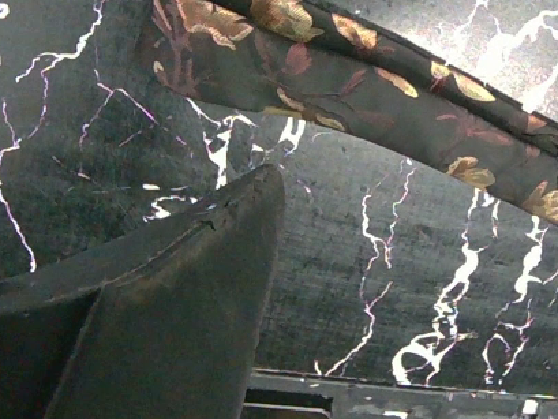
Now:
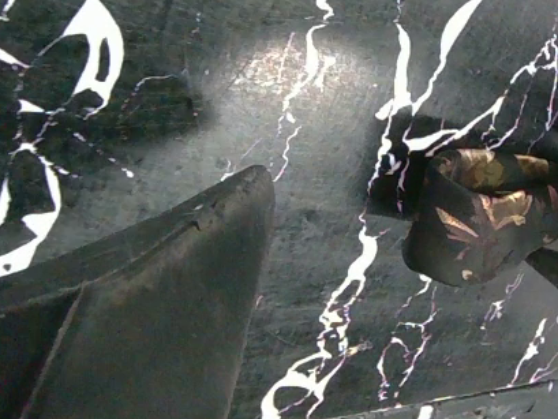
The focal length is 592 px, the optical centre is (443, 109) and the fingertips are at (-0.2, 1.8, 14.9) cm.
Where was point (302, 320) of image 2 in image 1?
[421, 305]
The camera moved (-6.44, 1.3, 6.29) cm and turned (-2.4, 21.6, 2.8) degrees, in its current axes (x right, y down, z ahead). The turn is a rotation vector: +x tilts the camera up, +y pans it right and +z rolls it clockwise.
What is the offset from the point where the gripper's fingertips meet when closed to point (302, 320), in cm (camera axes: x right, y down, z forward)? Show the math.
In image 1: (421, 305)
Lens distortion: small
With the camera's turn undone = (421, 305) rotated by (2.4, -21.6, -2.8) degrees = (195, 300)
Disparity in x = 195 - 302 = -107 px
Pixels from centre = 195 - 443 = -248 px
Depth = (focal length * move right - pixels from centre * move ahead) / disparity = (592 * (-6.44) - (-248) * 6.29) / (-107) = (-3812.48 - (-1559.92)) / (-107) = -2252.56 / (-107) = 21.1 cm
Right of the camera = (x - centre x) * depth / focal length = (302 - 443) * 21.1 / 592 = -5.0 cm
Down from the camera = (y - centre y) * depth / focal length = (320 - 109) * 21.1 / 592 = 7.5 cm
Offset = (right, down, depth) - fingertips = (-5.0, 7.5, 21.1) - (-0.2, 1.8, 14.9) = (-4.8, 5.7, 6.2) cm
Between the fingers? no
